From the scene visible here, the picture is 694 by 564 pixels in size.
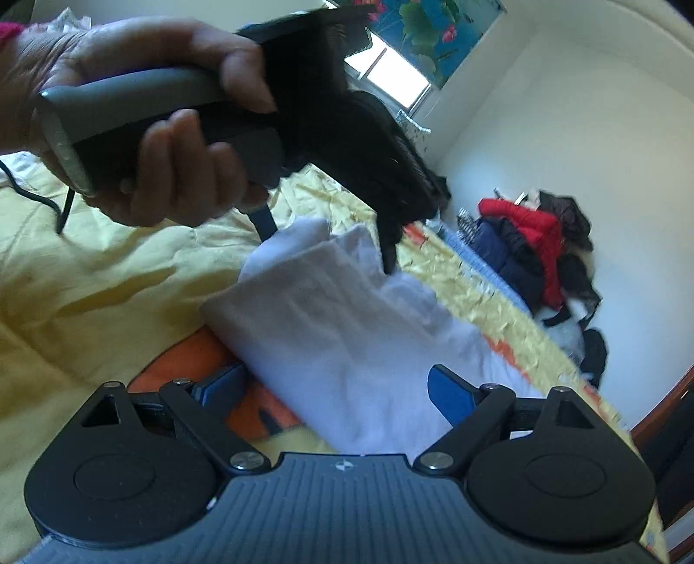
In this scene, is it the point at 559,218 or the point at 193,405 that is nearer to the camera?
the point at 193,405

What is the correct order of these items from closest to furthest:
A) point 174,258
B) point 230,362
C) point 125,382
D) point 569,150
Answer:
point 125,382 < point 230,362 < point 174,258 < point 569,150

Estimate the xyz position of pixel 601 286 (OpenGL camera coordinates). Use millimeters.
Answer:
(1641, 23, -1564)

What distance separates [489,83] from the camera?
2262mm

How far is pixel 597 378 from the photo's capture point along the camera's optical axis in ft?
4.565

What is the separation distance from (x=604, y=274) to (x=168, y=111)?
2265 mm

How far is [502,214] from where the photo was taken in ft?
5.176

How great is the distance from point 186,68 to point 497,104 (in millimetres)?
3064

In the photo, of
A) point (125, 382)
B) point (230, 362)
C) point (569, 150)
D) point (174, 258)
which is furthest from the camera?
point (569, 150)

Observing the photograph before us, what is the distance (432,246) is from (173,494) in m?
0.642

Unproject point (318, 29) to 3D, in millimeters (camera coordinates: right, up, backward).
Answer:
(-10, 112, -105)

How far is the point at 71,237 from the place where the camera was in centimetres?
13.9

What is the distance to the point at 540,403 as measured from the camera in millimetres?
77

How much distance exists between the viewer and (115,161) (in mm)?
88

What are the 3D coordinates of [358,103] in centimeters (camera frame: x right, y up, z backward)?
(0.8, 9.3, -14.2)

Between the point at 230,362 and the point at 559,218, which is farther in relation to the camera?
the point at 559,218

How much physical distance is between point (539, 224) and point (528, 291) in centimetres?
33.4

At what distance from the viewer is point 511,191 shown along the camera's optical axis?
2.139 m

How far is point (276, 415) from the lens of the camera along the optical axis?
0.489 ft

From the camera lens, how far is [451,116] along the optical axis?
7.863 ft

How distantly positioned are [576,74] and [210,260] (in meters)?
3.103

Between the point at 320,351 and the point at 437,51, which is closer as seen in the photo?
the point at 320,351

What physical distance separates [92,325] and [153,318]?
3.4 cm
